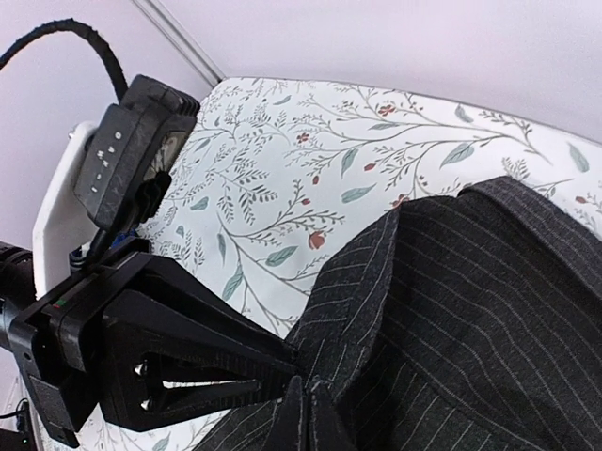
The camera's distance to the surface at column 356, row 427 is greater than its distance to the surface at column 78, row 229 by 4.6 centimeters.
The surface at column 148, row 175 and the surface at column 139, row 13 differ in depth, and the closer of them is the surface at column 148, row 175.
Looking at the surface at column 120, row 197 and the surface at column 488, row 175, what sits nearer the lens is the surface at column 120, row 197.
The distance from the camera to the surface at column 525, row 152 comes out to 20.0 centimeters.
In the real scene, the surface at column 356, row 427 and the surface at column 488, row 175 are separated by 19.4 centimeters, point to point.
